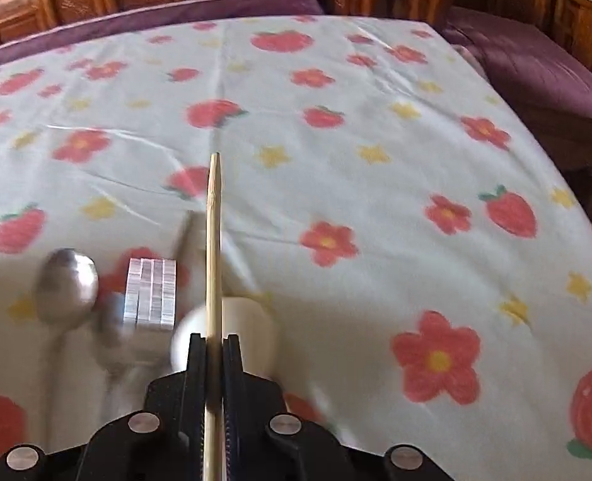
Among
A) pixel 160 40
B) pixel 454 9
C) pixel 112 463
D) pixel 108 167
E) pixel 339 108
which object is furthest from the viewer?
pixel 454 9

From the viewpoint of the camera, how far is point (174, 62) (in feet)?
1.376

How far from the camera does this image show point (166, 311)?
19.5 cm

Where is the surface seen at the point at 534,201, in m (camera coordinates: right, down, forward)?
(0.204, -0.033, 0.282)

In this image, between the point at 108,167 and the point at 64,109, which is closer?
the point at 108,167

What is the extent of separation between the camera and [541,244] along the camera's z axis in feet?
0.829

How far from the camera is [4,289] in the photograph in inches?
8.24

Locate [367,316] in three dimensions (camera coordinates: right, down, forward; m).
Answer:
(0.041, 0.041, 0.213)

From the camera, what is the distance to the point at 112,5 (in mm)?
965

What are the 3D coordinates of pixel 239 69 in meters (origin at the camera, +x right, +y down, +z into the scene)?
(-0.056, -0.190, 0.400)

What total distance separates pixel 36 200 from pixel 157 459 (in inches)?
11.04

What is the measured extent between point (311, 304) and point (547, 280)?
0.567ft

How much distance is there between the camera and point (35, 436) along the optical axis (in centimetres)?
15.2

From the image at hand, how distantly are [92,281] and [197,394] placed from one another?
0.156 meters

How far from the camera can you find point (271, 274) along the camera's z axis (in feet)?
0.749

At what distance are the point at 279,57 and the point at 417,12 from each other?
471 mm

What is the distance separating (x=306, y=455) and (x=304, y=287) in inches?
6.07

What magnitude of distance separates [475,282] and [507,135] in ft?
0.649

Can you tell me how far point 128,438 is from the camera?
0.067m

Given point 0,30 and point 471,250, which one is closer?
point 471,250

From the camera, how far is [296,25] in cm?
49.9

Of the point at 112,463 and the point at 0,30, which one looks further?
the point at 0,30

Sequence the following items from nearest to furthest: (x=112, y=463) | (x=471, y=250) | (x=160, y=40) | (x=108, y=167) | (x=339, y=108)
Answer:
1. (x=112, y=463)
2. (x=471, y=250)
3. (x=108, y=167)
4. (x=339, y=108)
5. (x=160, y=40)
